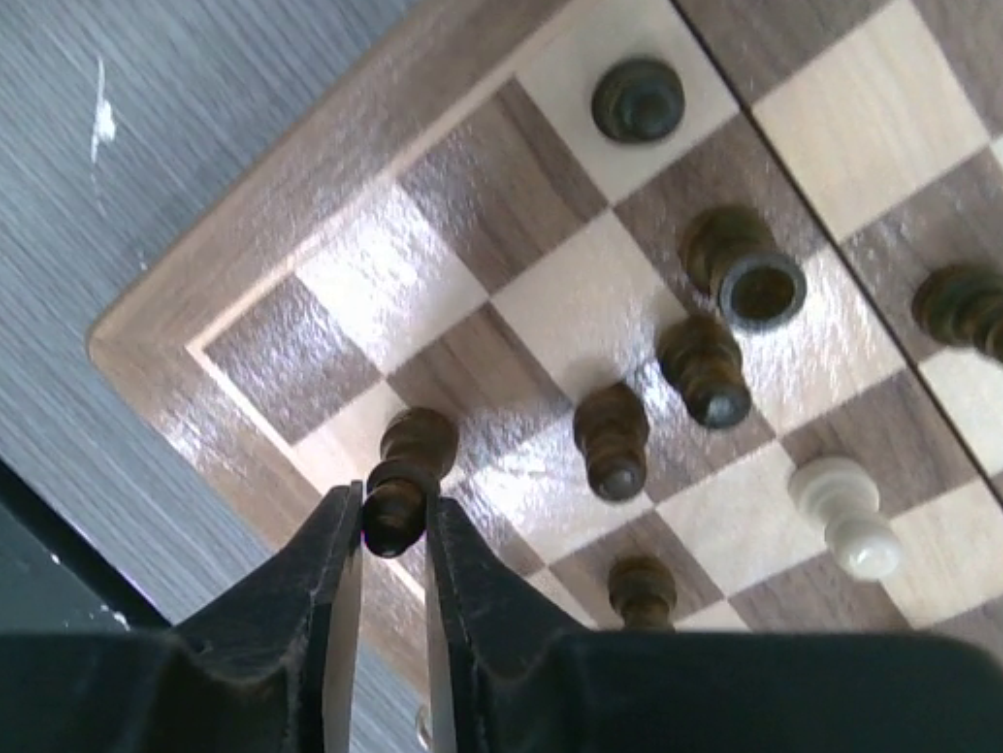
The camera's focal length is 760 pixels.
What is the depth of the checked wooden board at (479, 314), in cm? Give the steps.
Physical size ≈ 16.8 cm
Endpoints: (107, 314), (908, 314)
Size in the image = 908 − 107 = 801 px
Distance from the camera = focal length × physical size ÷ size in the image = 760 × 16.8 ÷ 801 = 15.9 cm
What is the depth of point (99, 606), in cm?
24.7
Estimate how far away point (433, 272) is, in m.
0.157
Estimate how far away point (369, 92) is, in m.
0.144
